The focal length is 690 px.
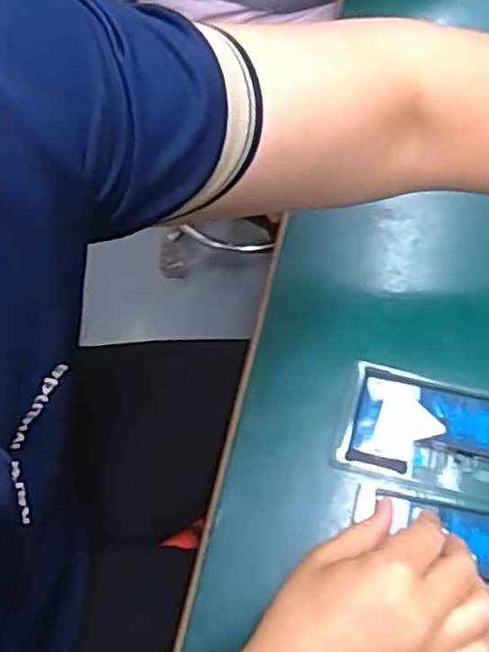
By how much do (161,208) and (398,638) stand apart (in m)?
0.219

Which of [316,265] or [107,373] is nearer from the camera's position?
[316,265]

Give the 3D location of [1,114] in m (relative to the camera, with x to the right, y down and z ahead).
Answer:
(-0.074, -0.064, 0.224)

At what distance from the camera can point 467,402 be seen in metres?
0.440

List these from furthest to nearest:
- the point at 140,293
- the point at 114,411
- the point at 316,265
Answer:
the point at 140,293 → the point at 114,411 → the point at 316,265

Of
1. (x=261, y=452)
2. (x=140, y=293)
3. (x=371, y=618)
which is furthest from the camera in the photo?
(x=140, y=293)

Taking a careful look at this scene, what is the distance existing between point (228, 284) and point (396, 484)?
3.088ft

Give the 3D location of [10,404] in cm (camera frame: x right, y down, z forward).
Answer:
(-9.4, 3.2, 28.6)

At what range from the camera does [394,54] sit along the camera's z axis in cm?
33.8

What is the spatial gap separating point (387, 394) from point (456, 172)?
0.490 ft

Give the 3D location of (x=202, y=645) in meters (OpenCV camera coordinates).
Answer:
(-0.024, 0.182, 0.385)

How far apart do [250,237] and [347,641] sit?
0.951 metres

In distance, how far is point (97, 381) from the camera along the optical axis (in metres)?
0.669

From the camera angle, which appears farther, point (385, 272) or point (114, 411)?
point (114, 411)

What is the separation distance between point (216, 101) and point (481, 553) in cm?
29.2

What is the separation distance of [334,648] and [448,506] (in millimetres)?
141

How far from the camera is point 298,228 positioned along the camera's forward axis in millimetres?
498

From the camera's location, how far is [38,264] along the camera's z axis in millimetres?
258

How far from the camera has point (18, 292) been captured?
258 millimetres

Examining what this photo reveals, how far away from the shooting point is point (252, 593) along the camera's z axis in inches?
15.55

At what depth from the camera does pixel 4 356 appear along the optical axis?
27.0cm

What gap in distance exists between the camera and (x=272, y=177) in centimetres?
33.1

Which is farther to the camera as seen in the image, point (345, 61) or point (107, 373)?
point (107, 373)
